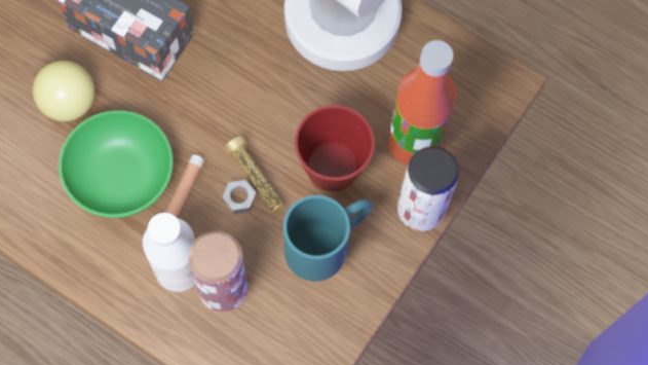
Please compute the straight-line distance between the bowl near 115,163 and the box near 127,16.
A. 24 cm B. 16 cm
B

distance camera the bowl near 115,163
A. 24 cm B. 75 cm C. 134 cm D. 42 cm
C

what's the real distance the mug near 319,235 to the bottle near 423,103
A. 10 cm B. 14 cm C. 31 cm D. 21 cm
D

